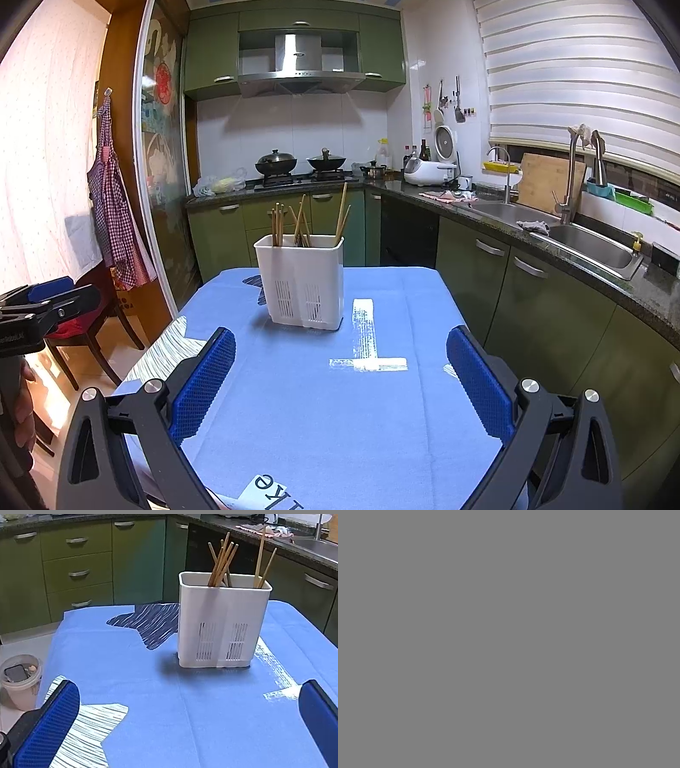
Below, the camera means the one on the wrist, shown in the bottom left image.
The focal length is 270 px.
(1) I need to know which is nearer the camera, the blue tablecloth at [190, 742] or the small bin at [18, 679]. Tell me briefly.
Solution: The blue tablecloth is the nearer one.
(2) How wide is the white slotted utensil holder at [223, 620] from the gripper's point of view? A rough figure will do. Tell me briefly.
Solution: I'd estimate 5in.
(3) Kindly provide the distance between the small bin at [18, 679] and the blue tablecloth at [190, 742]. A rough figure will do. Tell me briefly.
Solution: Close to 44in.
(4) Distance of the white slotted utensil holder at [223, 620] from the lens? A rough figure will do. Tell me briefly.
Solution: Roughly 17in from the viewpoint.
